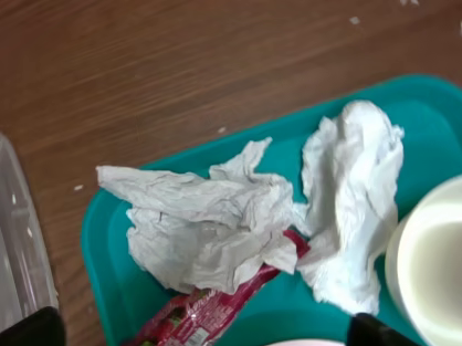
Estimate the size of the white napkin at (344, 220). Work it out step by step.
Physical size ≈ 13.9 cm
Opposite edges: (336, 304), (357, 101)
Apparent size = √((357 - 336)² + (304 - 101)²) = 204 px
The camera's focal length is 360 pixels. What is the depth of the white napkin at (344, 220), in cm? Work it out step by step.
Distance from the camera = focal length × physical size / apparent size = 360 × 13.9 / 204 = 24.5 cm
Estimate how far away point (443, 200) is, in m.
0.219
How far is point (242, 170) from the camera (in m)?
0.265
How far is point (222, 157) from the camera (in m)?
0.271
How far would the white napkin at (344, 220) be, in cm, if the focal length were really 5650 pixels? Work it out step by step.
Distance from the camera = focal length × physical size / apparent size = 5650 × 13.9 / 204 = 385.0 cm
